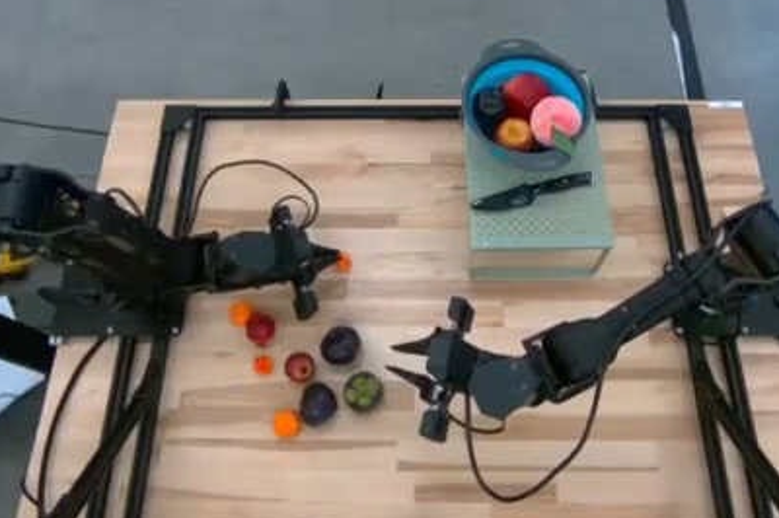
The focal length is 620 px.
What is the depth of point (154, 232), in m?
0.811
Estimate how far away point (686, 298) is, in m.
0.657
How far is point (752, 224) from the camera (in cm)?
66.6
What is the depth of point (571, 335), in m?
0.727
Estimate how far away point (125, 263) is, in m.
0.878
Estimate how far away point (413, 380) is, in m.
0.799
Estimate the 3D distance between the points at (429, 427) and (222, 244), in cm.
36.1
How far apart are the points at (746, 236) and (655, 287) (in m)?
0.112
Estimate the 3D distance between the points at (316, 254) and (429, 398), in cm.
33.4
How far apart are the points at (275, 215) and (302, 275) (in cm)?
10.9
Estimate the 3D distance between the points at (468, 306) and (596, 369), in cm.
18.3
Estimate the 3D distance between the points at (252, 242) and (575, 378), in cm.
45.8
